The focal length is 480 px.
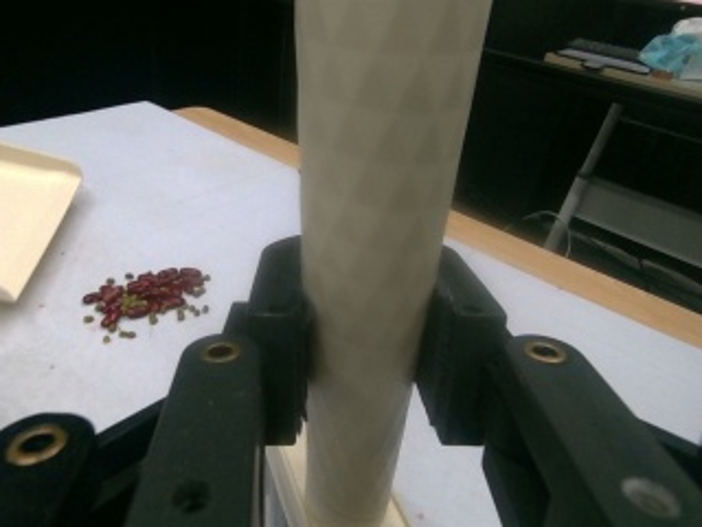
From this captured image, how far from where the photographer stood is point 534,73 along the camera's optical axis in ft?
3.414

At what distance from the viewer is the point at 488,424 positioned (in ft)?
0.262

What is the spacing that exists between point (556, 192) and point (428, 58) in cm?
175.9

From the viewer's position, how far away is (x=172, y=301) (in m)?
0.326

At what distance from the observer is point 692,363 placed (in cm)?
36.4

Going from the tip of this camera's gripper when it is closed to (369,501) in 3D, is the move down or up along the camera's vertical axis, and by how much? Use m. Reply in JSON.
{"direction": "down", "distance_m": 0.051}

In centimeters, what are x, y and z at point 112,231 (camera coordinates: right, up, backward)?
(-20.1, 2.7, -38.7)

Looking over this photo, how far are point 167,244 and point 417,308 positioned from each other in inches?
13.54

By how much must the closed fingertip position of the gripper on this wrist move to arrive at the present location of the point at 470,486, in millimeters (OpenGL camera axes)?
(61, -107, -139)

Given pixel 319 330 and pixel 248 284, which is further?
pixel 248 284

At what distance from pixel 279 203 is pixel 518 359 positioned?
419mm

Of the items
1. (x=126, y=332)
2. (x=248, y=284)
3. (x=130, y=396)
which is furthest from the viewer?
(x=248, y=284)

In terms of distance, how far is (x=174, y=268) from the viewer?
0.359 metres

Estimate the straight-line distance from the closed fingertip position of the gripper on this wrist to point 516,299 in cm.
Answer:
31.7

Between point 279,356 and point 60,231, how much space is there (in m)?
0.375

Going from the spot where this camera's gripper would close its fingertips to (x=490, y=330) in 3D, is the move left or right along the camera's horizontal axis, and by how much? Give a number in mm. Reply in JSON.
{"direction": "right", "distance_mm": 22}

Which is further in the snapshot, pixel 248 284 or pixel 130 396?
pixel 248 284

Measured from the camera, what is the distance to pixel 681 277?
173.5cm

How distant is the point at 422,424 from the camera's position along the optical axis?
11.01 inches

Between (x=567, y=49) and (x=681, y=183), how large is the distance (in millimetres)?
558

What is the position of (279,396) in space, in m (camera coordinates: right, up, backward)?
(-0.012, -0.023, -0.080)

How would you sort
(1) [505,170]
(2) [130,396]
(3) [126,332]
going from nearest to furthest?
(2) [130,396] → (3) [126,332] → (1) [505,170]

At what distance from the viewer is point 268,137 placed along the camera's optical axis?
0.670 metres

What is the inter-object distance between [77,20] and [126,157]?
87.7 centimetres

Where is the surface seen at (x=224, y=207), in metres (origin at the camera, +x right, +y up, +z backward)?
(-0.122, 0.054, -0.451)

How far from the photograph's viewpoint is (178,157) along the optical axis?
0.528 meters

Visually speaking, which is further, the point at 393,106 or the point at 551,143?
the point at 551,143
